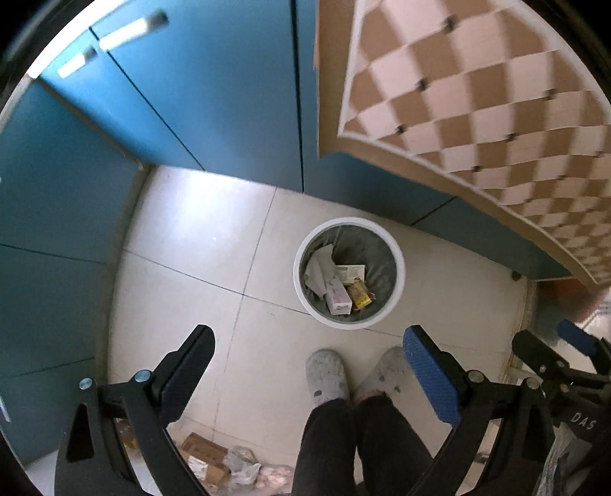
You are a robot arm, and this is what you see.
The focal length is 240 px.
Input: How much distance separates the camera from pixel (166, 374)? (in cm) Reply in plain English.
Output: In camera coordinates, pixel (166, 374) has a depth of 7.1 centimeters.
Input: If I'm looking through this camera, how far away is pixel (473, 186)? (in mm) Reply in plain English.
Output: From the viewpoint of this photo, pixel (473, 186) is 276 millimeters away.
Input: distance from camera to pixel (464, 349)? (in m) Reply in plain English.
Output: From the lens, pixel (464, 349) is about 0.722 meters away.
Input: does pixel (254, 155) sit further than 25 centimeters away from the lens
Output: yes
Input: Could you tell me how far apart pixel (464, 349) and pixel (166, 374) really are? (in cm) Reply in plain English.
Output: The vector from pixel (464, 349) to pixel (166, 374) has a length of 99.3 centimeters.
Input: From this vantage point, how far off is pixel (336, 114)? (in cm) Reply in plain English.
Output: Seen from the camera, pixel (336, 114) lies at a depth of 25.4 centimeters.
